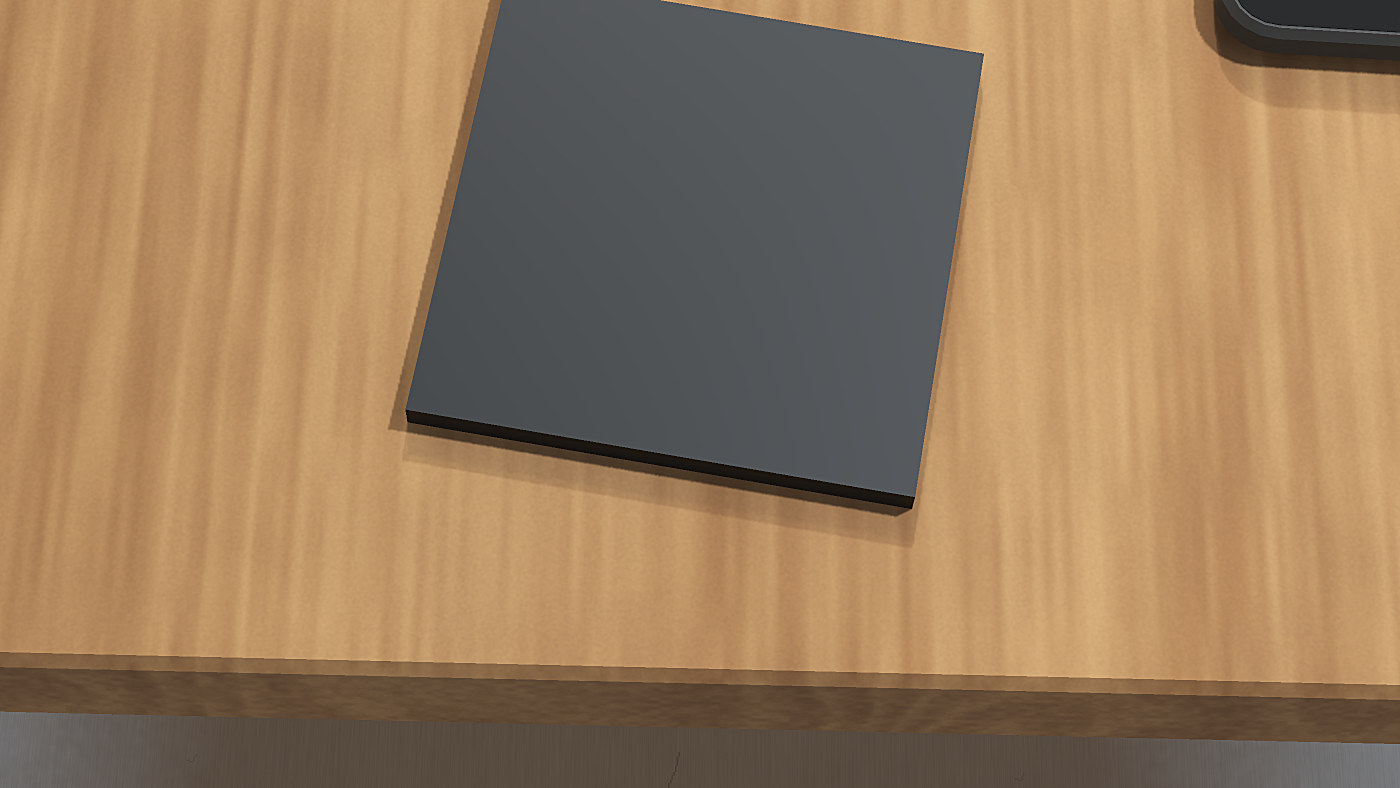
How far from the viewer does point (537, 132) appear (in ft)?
1.731

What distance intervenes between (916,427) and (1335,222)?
8.9cm

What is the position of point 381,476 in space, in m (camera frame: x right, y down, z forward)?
(-0.054, 0.014, 0.506)

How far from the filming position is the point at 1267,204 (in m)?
0.532

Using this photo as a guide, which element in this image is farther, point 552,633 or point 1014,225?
point 1014,225

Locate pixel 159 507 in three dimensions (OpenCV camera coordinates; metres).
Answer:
(-0.092, 0.019, 0.503)

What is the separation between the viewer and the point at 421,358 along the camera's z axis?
0.509 metres

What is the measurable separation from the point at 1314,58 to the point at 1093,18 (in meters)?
0.041

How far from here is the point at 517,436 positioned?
0.507 m

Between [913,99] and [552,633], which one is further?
[913,99]

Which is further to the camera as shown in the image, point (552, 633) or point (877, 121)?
point (877, 121)

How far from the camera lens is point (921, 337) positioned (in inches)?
20.21

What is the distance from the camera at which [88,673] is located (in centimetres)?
49.5

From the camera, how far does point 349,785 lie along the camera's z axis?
1.372 metres

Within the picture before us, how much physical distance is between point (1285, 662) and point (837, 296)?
99 mm

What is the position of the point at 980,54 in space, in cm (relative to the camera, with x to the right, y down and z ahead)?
(5.1, -6.2, 53.7)

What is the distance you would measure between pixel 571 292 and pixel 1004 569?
8.9 cm

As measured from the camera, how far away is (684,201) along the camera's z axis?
0.523 meters

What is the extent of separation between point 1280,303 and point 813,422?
0.288ft

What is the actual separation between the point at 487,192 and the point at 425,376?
3.7cm

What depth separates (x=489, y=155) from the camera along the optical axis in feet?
1.724
